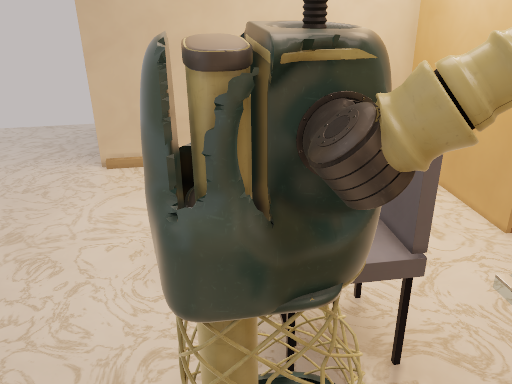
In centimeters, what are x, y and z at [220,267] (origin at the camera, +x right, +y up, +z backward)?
(-5.8, -12.3, -72.5)

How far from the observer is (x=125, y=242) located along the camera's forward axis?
8.956 ft

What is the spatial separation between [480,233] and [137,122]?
278.6cm

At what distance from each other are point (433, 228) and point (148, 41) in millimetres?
2588

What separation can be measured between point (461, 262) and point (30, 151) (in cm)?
396.1

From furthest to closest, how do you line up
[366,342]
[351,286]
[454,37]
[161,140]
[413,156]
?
[454,37], [351,286], [366,342], [161,140], [413,156]

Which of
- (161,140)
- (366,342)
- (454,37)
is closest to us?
(161,140)

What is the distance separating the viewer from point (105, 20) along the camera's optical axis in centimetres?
348.8

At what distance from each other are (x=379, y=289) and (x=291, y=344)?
0.773 m

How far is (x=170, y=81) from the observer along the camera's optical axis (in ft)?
2.638

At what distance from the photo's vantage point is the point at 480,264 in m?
2.454

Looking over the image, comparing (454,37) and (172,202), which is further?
(454,37)

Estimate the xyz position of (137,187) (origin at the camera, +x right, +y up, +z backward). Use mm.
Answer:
(-939, 36, -3519)

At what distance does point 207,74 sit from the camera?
0.676 metres

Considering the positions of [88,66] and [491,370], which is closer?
[491,370]

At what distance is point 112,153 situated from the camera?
154.16 inches

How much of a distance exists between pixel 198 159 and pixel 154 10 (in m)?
3.162

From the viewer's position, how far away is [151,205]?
0.783 m

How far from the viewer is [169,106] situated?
0.703 meters

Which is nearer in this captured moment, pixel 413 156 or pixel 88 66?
pixel 413 156

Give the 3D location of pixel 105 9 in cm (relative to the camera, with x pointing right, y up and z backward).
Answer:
(-117.1, 142.0, -345.7)

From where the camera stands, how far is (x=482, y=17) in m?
2.830

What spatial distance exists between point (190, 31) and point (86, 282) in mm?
2215
